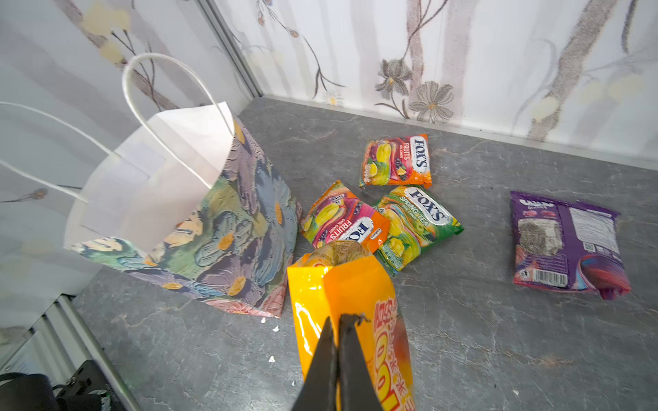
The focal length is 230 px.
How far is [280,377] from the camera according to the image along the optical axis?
364 mm

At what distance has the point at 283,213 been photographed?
1.362 ft

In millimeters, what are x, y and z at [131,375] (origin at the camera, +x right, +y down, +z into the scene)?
(-370, 299, 421)

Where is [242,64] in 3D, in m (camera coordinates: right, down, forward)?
(-0.295, -0.403, 0.742)

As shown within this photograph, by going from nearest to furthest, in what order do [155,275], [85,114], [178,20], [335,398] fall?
[335,398] < [155,275] < [85,114] < [178,20]

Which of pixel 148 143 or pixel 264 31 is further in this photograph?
pixel 264 31

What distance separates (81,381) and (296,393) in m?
0.413

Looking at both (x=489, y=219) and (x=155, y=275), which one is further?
(x=489, y=219)

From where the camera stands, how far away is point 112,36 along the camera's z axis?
0.500m

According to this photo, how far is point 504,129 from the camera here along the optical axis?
0.502m

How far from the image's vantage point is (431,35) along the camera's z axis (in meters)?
0.439

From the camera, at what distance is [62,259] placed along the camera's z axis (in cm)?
52.9

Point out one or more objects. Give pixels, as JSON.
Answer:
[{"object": "yellow mango packet", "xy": [349, 281]}]

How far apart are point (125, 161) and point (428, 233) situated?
1.478 ft

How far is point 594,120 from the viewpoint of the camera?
0.413m

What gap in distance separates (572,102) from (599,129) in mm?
75

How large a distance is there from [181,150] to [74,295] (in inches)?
21.33

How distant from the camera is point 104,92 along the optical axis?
1.681 ft
